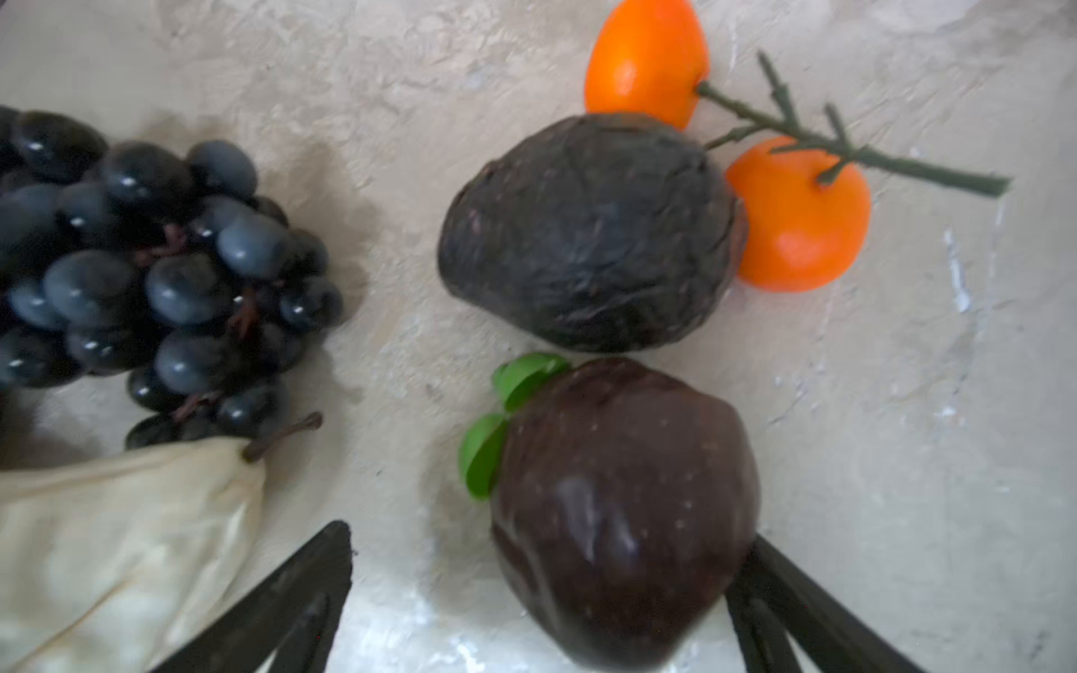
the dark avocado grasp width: 67 millimeters
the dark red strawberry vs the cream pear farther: the cream pear
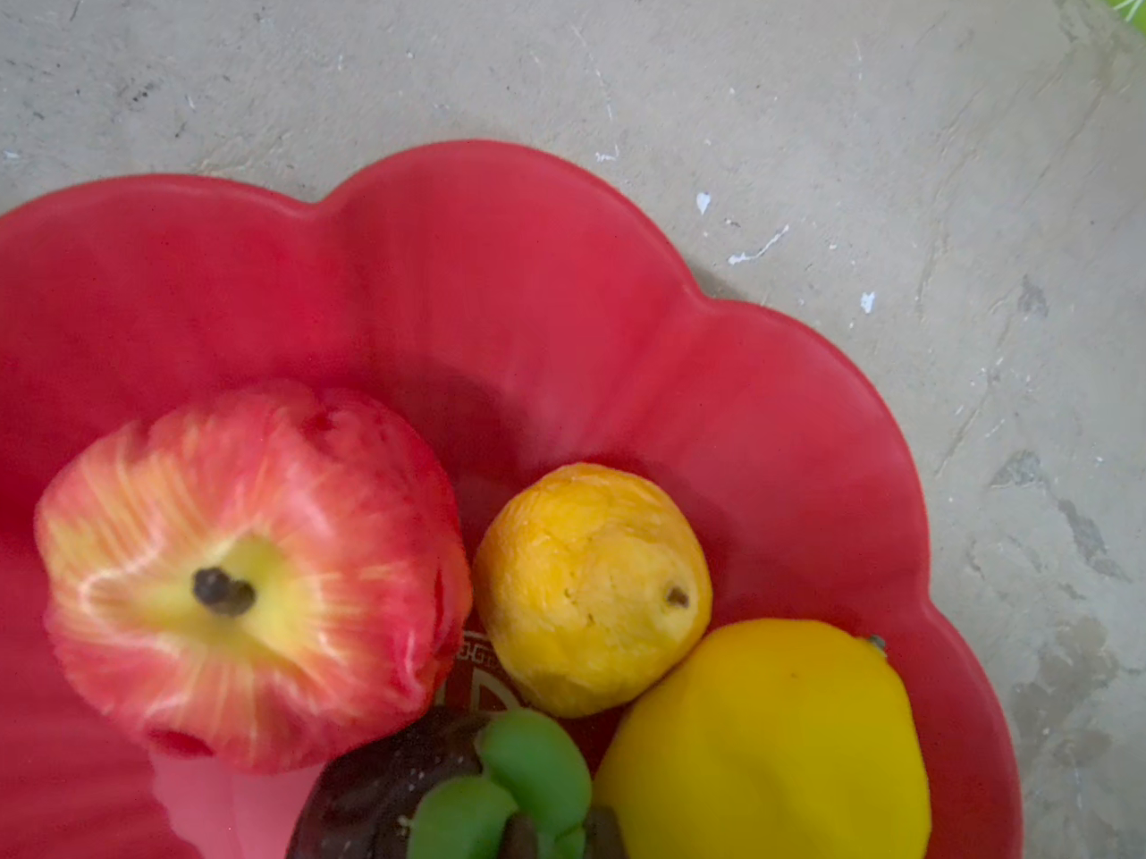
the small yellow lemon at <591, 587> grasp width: 52 millimeters
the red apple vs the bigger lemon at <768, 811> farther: the bigger lemon
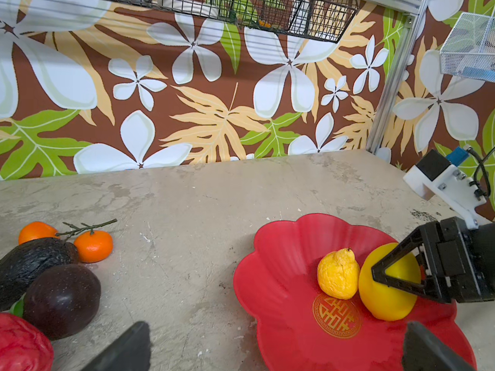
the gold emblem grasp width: 60 millimeters
